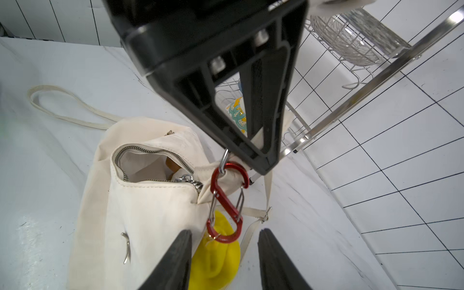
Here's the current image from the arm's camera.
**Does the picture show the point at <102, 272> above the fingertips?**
No.

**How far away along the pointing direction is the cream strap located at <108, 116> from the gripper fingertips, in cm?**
29.1 cm more.

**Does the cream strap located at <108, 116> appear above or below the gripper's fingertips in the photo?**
The cream strap located at <108, 116> appears above the gripper's fingertips in the photo.

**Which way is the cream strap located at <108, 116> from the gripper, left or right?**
The cream strap located at <108, 116>? left.

